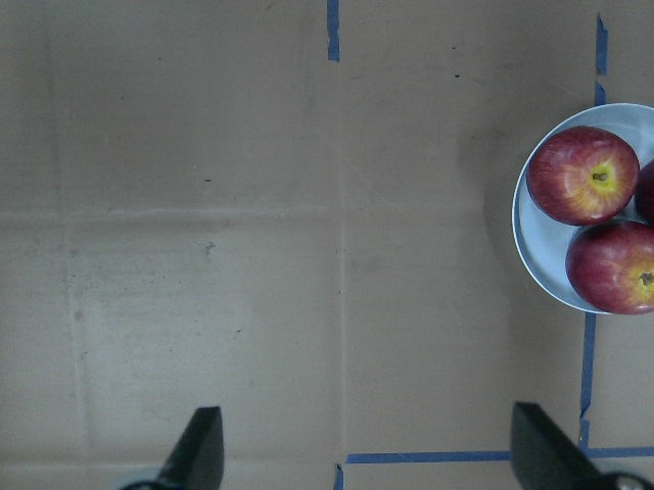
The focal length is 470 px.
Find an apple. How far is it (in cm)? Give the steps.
Pixel: (582, 173)
Opposite edges: (566, 222), (598, 127)
Apparent size = √((598 − 566)² + (222 − 127)²) = 100 px
Real size ≈ 7.6 cm
Depth = focal length × real size ÷ apparent size = 470 × 7.6 ÷ 100 = 35.7 cm
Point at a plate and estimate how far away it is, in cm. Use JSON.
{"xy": [542, 237], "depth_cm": 42.1}
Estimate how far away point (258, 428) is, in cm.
45.4
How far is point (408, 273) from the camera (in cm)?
43.7
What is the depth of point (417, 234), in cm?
43.3
